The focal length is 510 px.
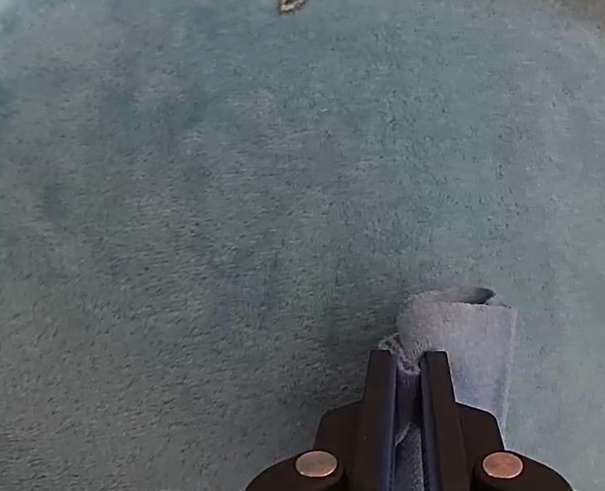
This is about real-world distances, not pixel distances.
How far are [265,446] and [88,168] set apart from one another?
3.46 inches

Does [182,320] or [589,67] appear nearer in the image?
[182,320]

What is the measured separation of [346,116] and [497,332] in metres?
0.084

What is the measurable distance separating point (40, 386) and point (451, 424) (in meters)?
0.097

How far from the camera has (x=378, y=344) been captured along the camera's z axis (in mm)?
149

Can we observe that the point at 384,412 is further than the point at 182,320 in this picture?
No

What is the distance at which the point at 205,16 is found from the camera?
14.0 cm

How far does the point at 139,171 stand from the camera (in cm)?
12.9

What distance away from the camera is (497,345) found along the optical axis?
0.497ft

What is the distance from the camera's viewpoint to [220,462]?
129 mm

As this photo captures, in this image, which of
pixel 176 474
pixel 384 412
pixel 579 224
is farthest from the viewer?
pixel 579 224

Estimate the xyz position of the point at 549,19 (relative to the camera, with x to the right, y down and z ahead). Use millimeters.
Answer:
(119, -113, 212)

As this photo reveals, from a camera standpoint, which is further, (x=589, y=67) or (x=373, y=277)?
(x=589, y=67)

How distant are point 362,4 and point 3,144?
126 millimetres

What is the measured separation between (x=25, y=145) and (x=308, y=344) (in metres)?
0.095

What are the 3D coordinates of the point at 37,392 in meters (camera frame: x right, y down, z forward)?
(-0.068, 0.036, 0.112)

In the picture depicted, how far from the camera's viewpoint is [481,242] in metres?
0.176

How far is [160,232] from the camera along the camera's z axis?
0.130 metres

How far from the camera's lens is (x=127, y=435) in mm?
120

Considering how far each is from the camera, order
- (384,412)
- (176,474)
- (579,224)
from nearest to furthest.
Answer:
(384,412) < (176,474) < (579,224)

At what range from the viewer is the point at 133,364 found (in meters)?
0.124

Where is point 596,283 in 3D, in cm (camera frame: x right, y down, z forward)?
(13.2, 1.9, 20.3)

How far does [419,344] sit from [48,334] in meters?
0.101
